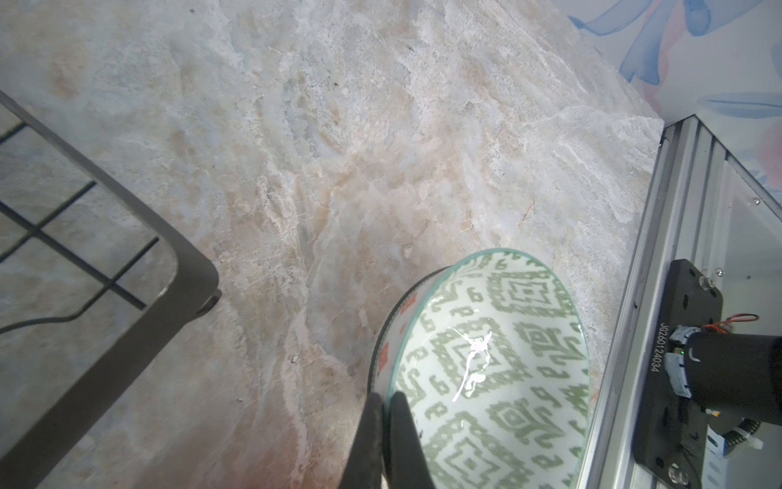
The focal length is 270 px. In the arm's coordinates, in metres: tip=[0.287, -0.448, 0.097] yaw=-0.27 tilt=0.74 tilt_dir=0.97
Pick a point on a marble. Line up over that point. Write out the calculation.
Marble: pixel (356, 141)
Going straight down, the gripper lands at: (344, 367)
Offset right in the picture ≈ 0.005 m
Offset up in the picture ≈ 0.147 m
Picture right, in the arm's axes = (cos(yaw), sin(yaw)) = (cos(-0.27), sin(-0.27)) = (0.964, -0.267)
Picture up, in the arm's axes = (-sin(yaw), cos(yaw)) = (0.267, 0.964)
Move = offset right × picture right + offset up × picture up = 0.005 × (0.964, -0.267) + 0.147 × (0.267, 0.964) = (0.044, 0.140) m
Target = tip + move = (0.287, -0.448) + (0.044, 0.140) = (0.331, -0.308) m
Length of the move = √(0.044² + 0.140²) = 0.147 m
Lined up to begin with (within 0.02 m)? 0.147 ≥ 0.02, so no
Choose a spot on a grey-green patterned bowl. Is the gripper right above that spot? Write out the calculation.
Grey-green patterned bowl: pixel (482, 349)
Going straight down, the gripper lands at: (344, 367)
Offset right in the picture ≈ 0.071 m
Offset up in the picture ≈ 0.011 m
Picture right, in the arm's axes = (cos(yaw), sin(yaw)) = (cos(-0.27), sin(-0.27)) = (0.964, -0.267)
Picture up, in the arm's axes = (-sin(yaw), cos(yaw)) = (0.267, 0.964)
Move = offset right × picture right + offset up × picture up = 0.071 × (0.964, -0.267) + 0.011 × (0.267, 0.964) = (0.071, -0.008) m
Target = tip + move = (0.287, -0.448) + (0.071, -0.008) = (0.358, -0.456) m
Length of the move = √(0.071² + (-0.008)²) = 0.071 m
Lined up (within 0.02 m)? 0.071 ≥ 0.02, so no
